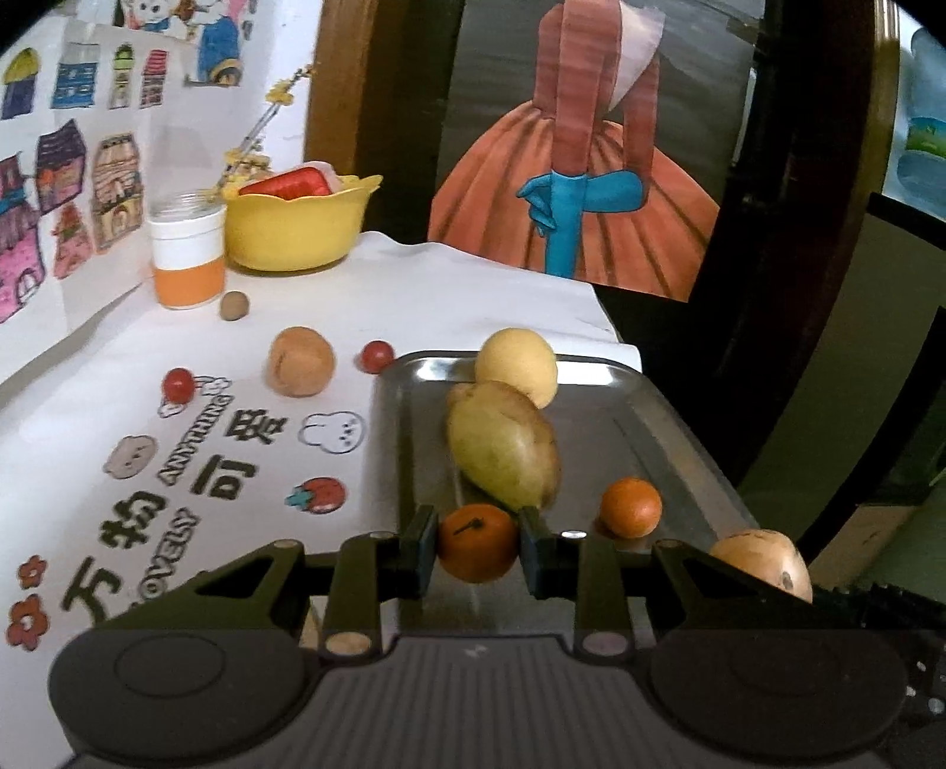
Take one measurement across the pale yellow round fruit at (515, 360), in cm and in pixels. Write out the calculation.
True size ≈ 5.0 cm
Endpoints: (482, 347), (557, 378)
Size in the image = √((557 - 482)² + (378 - 347)²) = 81 px
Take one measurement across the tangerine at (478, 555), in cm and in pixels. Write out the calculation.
True size ≈ 2.7 cm
Endpoints: (478, 504), (478, 583)
Size in the image = 583 - 504 = 79 px
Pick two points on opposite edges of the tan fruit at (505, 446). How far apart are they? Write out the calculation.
True size ≈ 5.3 cm
Endpoints: (451, 453), (555, 440)
Size in the image = √((555 - 451)² + (453 - 440)²) = 105 px
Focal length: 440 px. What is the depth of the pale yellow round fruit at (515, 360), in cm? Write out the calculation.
Distance from the camera = focal length × true size / size in the image = 440 × 5.0 / 81 = 27.2 cm
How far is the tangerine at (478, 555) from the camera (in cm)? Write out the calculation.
Distance from the camera = focal length × true size / size in the image = 440 × 2.7 / 79 = 15.0 cm
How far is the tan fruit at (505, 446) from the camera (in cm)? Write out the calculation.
Distance from the camera = focal length × true size / size in the image = 440 × 5.3 / 105 = 22.2 cm
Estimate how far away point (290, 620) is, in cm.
7.4
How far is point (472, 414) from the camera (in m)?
0.215
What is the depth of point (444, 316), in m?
0.416
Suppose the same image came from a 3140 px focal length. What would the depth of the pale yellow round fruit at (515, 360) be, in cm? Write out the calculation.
Distance from the camera = focal length × true size / size in the image = 3140 × 5.0 / 81 = 193.8 cm
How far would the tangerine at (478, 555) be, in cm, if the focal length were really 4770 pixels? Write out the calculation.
Distance from the camera = focal length × true size / size in the image = 4770 × 2.7 / 79 = 163.0 cm
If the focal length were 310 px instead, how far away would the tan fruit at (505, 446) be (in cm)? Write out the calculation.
Distance from the camera = focal length × true size / size in the image = 310 × 5.3 / 105 = 15.6 cm
